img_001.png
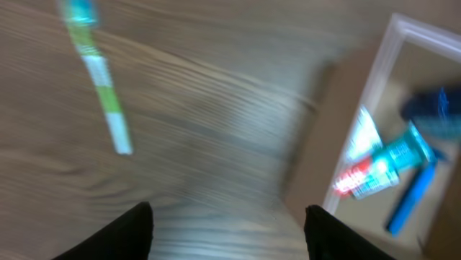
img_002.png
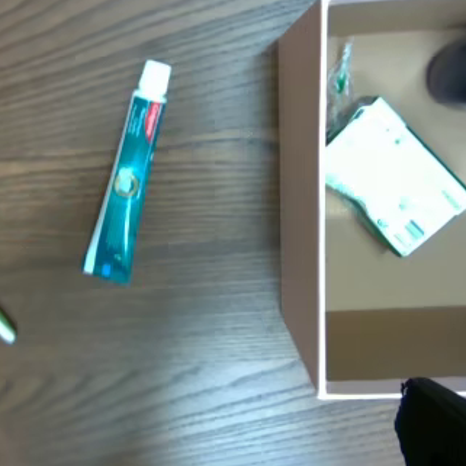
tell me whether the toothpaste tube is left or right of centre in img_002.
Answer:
Left.
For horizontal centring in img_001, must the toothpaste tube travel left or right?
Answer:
Left.
